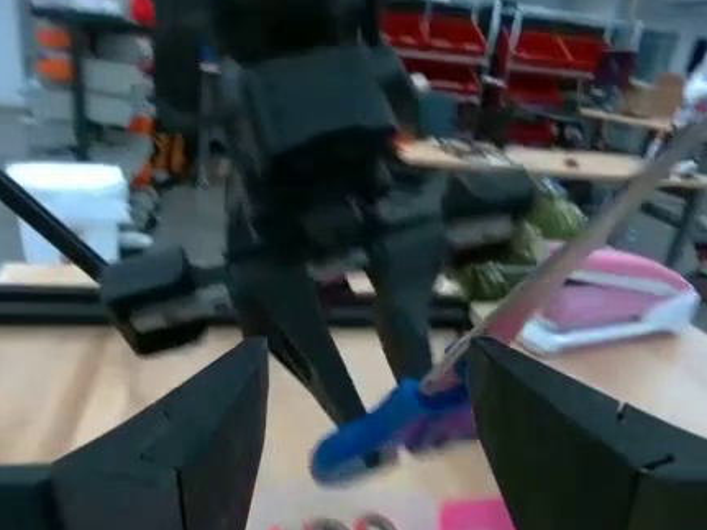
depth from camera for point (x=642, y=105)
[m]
3.810 metres.
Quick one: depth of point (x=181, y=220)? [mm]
3145 millimetres.
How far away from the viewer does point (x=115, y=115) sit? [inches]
93.1 inches.
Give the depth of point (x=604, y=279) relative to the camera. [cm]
39.8 centimetres.
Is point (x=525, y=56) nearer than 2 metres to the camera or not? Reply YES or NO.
NO.
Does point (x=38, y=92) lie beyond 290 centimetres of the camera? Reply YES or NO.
NO.
